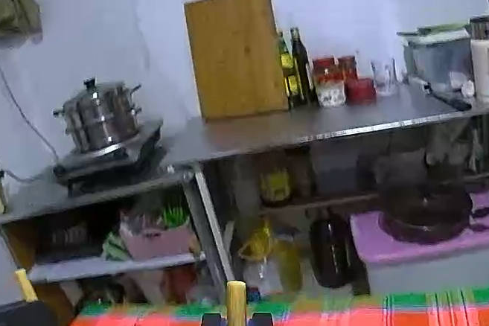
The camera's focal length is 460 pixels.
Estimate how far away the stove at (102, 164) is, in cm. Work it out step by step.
True size ≈ 34.1 cm
Endpoints: (59, 182), (157, 143)
Size in the image = √((157 − 59)² + (182 − 143)²) = 105 px
Depth = focal length × true size / size in the image = 460 × 34.1 / 105 = 149.4 cm
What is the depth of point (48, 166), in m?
1.796
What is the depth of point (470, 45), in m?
1.130
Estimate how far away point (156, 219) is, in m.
1.422
